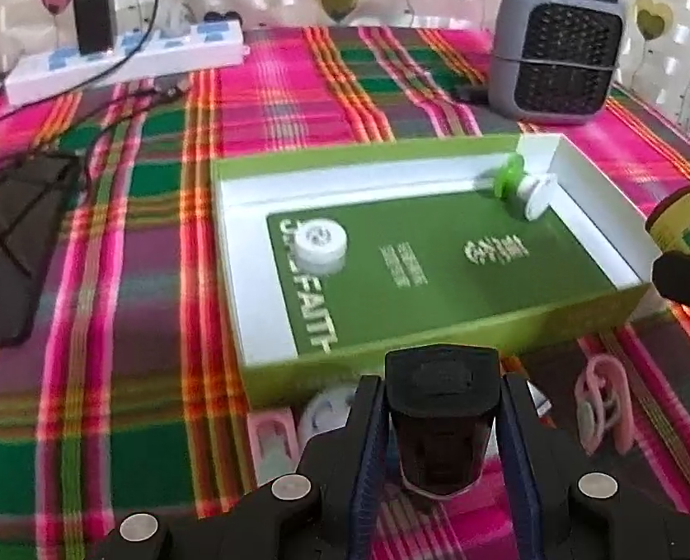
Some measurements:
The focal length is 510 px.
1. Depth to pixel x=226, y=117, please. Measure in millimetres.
~384 mm
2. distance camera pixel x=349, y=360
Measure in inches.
~7.7 in
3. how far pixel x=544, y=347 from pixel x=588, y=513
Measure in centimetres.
~18.4 cm
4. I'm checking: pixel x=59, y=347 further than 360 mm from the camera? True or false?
false
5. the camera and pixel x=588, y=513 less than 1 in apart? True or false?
false
